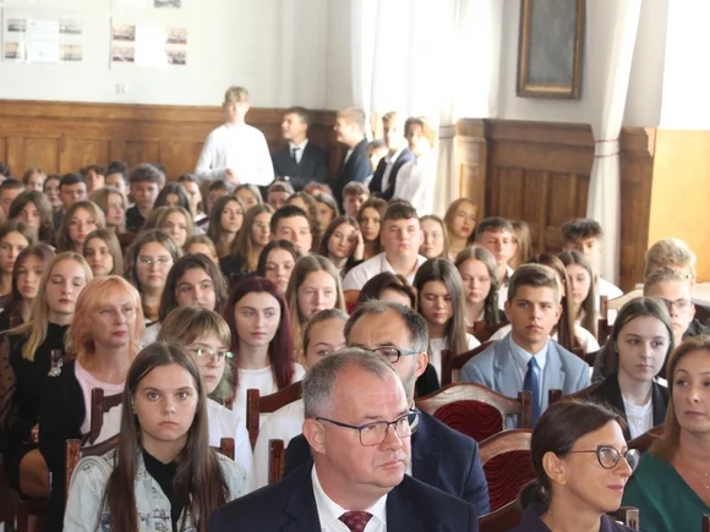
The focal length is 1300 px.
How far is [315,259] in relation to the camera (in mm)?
5658

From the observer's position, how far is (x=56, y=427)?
4.47 metres

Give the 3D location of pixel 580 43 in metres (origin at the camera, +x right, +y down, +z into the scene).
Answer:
(1.61, -1.59, 9.34)

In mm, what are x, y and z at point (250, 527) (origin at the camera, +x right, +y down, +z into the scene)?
(-204, 511, 2521)

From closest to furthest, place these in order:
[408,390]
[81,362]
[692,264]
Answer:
[408,390] < [81,362] < [692,264]

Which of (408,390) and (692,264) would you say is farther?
(692,264)

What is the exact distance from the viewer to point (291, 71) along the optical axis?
1451 cm

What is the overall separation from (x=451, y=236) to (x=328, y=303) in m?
3.23

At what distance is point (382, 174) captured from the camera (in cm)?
1132

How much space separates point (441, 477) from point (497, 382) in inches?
72.9

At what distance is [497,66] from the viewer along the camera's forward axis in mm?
10604

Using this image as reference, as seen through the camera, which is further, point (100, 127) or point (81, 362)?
point (100, 127)

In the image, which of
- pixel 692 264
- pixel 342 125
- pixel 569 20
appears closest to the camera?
pixel 692 264

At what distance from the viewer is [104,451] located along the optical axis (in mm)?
3449

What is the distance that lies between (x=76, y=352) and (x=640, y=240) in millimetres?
4730

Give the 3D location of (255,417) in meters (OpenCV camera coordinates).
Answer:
(-0.32, 0.49, 4.18)

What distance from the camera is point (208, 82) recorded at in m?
14.2

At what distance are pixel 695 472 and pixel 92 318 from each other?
2246mm

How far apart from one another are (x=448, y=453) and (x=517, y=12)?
7.50m

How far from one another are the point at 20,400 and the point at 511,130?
5987mm

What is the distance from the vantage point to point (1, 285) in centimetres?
655

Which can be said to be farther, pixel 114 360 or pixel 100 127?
pixel 100 127

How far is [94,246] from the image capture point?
6.57 metres
